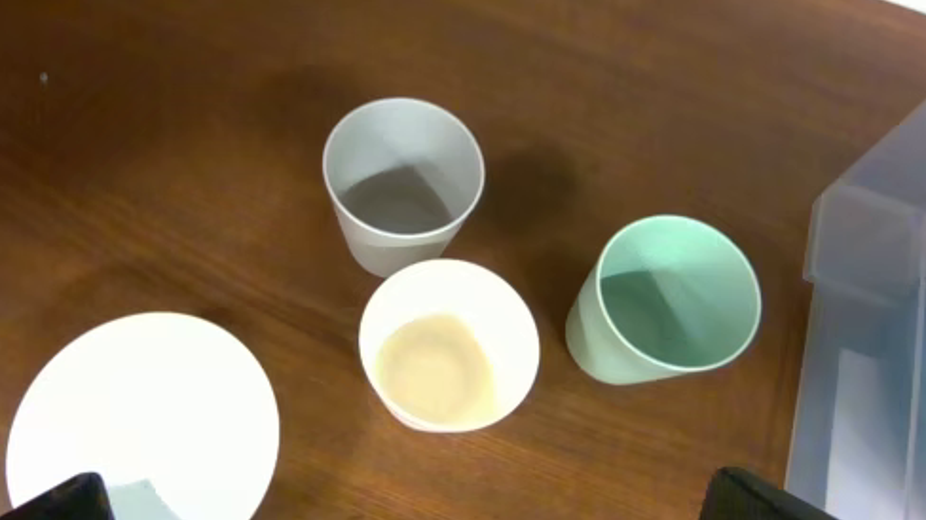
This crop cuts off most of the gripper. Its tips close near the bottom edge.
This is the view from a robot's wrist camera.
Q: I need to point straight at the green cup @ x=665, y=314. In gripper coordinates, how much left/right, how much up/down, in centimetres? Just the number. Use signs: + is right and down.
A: [14.3, 9.6]
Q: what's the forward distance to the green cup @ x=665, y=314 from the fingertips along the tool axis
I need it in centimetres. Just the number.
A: 23.7
